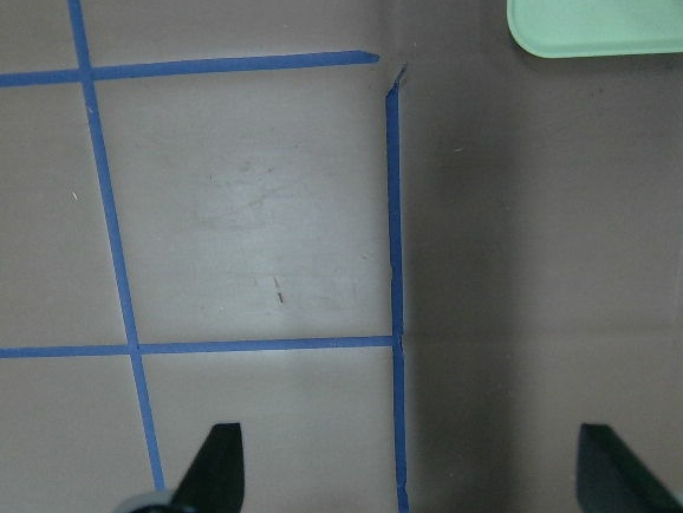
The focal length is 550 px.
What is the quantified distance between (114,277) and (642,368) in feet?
1.541

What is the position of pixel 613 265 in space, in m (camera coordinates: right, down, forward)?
(0.228, 0.007, 0.454)

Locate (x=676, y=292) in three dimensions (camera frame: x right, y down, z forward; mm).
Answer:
(284, 31, 457)

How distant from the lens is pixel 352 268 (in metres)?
0.467

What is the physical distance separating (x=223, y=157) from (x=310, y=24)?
12.3 cm

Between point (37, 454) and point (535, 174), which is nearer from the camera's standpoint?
point (535, 174)

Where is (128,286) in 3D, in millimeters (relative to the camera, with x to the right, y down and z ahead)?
(-186, 26, 481)

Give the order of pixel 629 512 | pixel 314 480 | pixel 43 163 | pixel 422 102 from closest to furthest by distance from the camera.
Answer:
1. pixel 629 512
2. pixel 422 102
3. pixel 43 163
4. pixel 314 480

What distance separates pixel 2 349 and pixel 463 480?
0.445 m

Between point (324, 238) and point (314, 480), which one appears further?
point (314, 480)

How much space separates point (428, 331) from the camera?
18.83 inches

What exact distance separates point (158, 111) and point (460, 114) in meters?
0.238

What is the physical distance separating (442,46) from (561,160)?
13.0 centimetres

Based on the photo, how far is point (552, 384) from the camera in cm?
48.6

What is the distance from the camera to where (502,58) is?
0.416 meters

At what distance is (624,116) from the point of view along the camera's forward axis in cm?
42.2

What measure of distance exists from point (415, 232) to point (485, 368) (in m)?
0.140

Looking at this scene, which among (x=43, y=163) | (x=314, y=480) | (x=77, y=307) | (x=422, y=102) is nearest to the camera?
(x=422, y=102)

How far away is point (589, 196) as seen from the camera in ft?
1.444

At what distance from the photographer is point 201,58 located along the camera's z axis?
428 mm

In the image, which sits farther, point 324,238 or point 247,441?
point 247,441

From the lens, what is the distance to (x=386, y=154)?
1.442ft

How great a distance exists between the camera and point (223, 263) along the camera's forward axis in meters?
0.471
